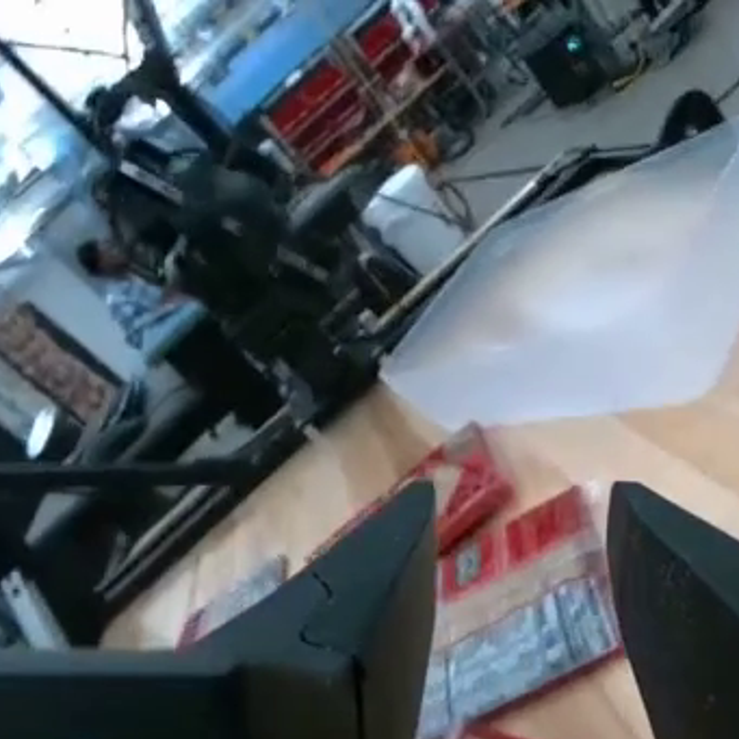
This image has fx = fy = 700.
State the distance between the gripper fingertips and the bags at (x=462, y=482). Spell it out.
thirteen inches

